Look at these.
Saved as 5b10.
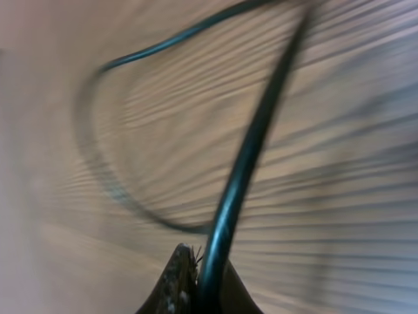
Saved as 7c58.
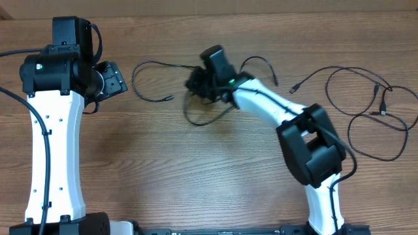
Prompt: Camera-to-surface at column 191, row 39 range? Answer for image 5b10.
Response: That's 7.1 in.

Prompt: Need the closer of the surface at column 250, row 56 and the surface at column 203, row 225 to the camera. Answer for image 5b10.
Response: The nearer one is the surface at column 250, row 56.

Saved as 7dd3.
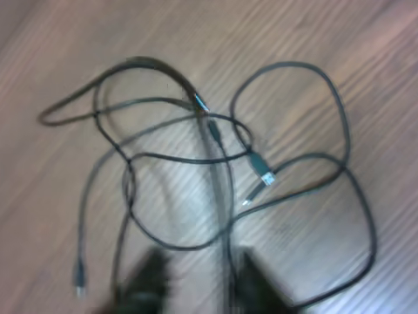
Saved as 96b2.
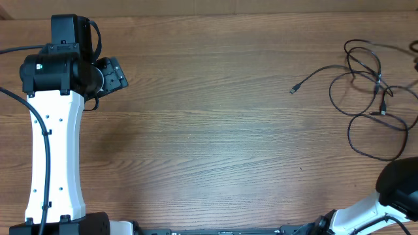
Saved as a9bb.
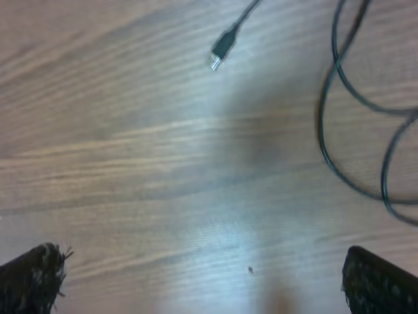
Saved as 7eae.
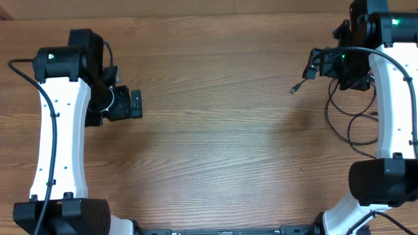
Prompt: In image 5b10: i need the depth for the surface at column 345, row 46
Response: Approximately 4.6 in.

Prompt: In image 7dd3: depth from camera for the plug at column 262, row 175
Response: About 13.4 in.

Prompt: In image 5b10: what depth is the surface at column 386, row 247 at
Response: It's 4.7 in away.

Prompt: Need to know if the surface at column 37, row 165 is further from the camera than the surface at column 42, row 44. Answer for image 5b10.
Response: yes

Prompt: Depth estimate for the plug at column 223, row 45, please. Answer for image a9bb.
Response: 11.4 in or so.

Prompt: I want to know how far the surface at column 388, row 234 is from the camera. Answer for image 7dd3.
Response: Roughly 12.5 in.

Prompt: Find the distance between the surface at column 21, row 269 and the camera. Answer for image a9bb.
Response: About 3.0 in from the camera.

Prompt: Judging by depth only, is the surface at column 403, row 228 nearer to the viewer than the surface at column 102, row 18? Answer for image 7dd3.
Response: yes

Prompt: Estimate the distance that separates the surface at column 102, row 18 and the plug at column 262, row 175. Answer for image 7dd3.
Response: The distance is about 11.9 in.

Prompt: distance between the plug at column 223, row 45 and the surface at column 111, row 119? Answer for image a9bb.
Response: Best guess: 6.0 in.

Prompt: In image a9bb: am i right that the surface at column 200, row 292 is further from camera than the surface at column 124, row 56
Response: yes

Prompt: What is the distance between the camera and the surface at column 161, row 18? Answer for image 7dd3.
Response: 14.6 in or so.

